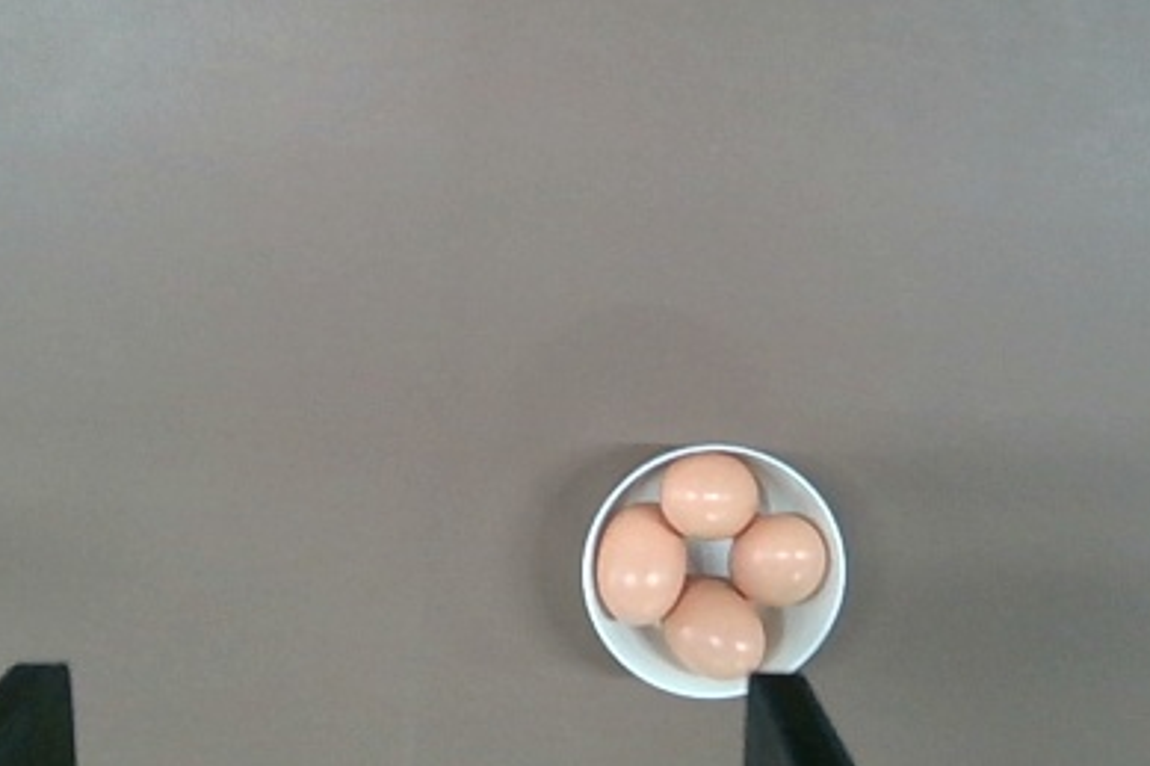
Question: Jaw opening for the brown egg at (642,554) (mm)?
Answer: 40 mm

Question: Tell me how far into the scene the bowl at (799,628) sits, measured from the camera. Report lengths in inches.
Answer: 20.8 in

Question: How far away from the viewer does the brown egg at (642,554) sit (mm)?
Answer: 517 mm

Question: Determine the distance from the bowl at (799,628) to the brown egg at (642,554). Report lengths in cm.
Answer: 8.4 cm

